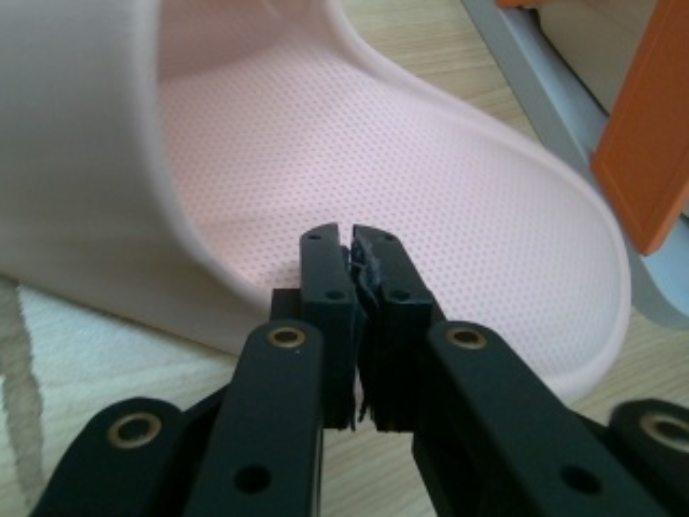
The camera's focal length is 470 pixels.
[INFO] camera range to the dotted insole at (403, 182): 13.8 centimetres
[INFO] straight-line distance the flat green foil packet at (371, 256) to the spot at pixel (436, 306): Not in frame
